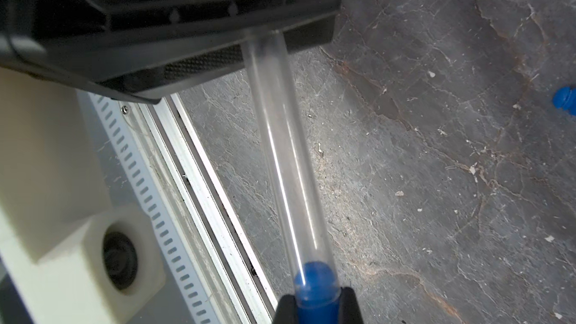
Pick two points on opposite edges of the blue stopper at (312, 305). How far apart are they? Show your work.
True size ~ 1.3 cm
Edge pixels: (297, 307), (338, 303)
Size in the image = sqrt((338 - 297)**2 + (307 - 303)**2) = 41 px
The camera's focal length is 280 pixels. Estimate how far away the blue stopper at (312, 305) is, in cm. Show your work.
Depth = focal length * true size / size in the image = 280 * 1.3 / 41 = 8.9 cm
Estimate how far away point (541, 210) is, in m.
0.195
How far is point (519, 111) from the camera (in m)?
0.192
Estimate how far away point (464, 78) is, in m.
0.202
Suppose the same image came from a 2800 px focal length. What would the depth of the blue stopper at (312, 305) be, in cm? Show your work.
Depth = focal length * true size / size in the image = 2800 * 1.3 / 41 = 88.8 cm
